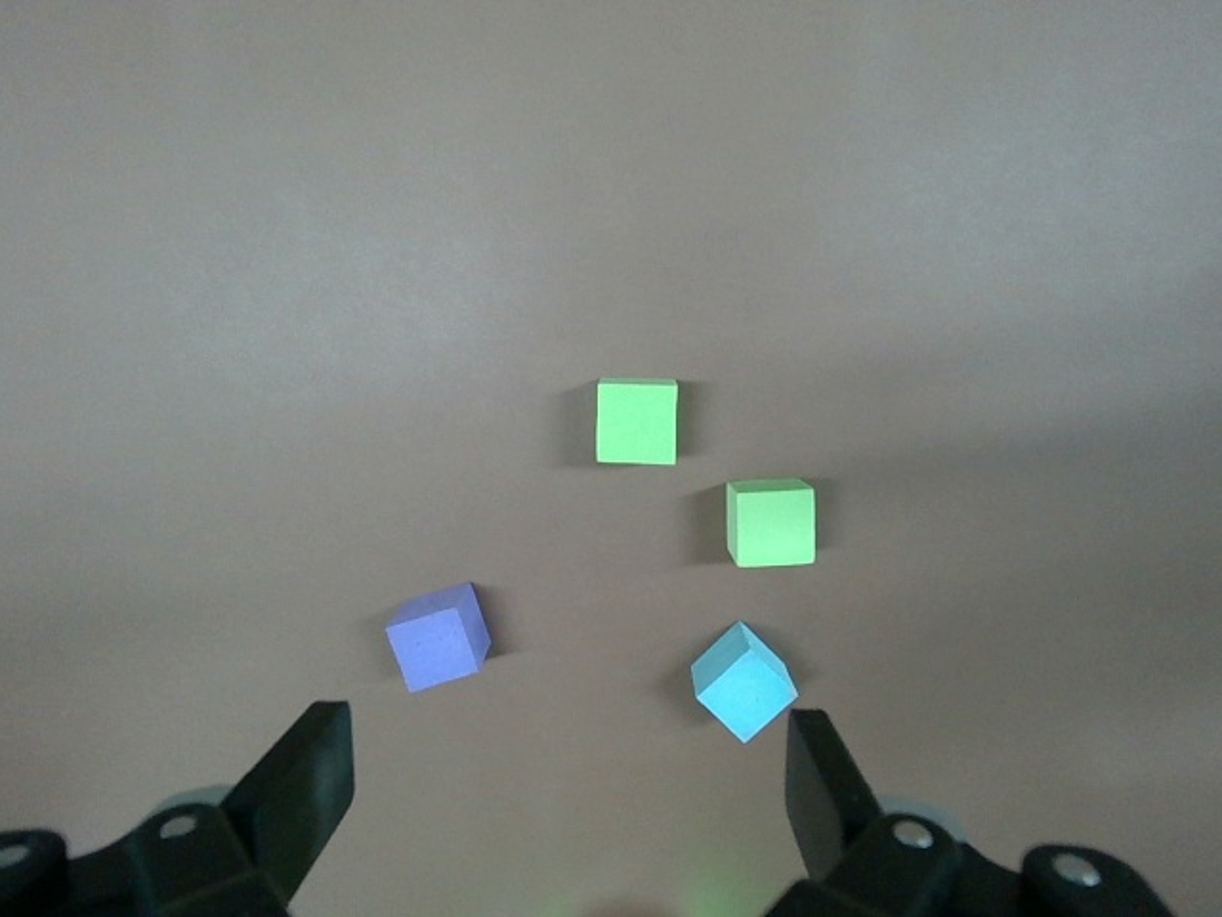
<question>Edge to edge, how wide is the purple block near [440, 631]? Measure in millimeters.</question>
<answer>Approximately 75 millimeters</answer>
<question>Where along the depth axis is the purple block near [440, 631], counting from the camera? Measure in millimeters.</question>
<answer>Approximately 592 millimeters</answer>
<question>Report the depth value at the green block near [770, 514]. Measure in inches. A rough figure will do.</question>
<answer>Approximately 23 inches</answer>
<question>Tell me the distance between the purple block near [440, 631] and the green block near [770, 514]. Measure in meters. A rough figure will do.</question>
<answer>Approximately 0.28 meters</answer>
